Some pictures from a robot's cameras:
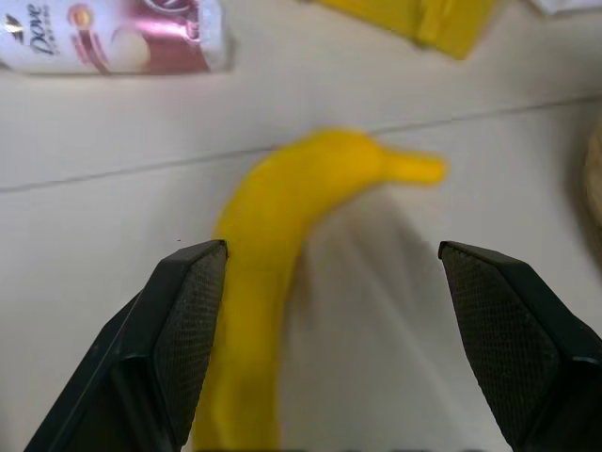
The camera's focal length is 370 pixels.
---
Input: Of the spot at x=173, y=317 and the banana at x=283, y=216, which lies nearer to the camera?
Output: spot at x=173, y=317
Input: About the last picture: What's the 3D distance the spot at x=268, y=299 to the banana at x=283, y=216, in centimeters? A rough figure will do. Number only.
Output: 3
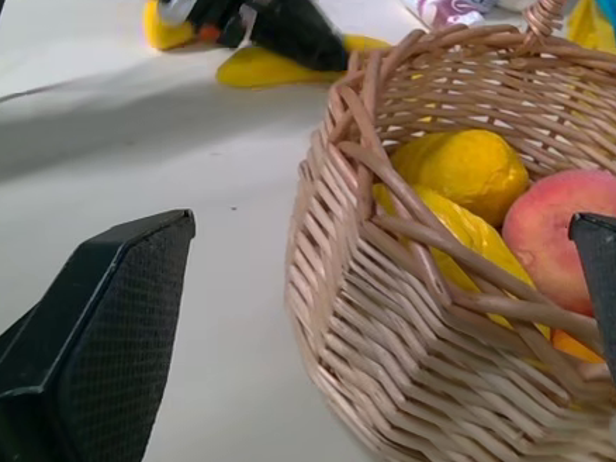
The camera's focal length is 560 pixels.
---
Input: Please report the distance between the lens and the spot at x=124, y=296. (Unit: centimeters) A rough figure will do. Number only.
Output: 7
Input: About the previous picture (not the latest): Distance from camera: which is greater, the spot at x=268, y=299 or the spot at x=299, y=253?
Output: spot at x=299, y=253
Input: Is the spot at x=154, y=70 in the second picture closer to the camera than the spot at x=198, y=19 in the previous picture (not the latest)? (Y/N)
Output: N
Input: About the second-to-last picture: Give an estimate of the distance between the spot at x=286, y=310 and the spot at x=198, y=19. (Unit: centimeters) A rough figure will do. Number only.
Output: 15
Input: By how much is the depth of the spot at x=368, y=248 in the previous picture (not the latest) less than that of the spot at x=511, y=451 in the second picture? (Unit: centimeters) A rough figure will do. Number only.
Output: 2
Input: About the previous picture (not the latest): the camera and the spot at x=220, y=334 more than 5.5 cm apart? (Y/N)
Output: Y
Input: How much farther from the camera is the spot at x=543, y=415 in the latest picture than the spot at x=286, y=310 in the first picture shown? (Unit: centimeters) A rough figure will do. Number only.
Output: 3
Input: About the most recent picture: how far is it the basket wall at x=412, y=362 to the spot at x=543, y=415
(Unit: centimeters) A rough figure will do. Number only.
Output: 4
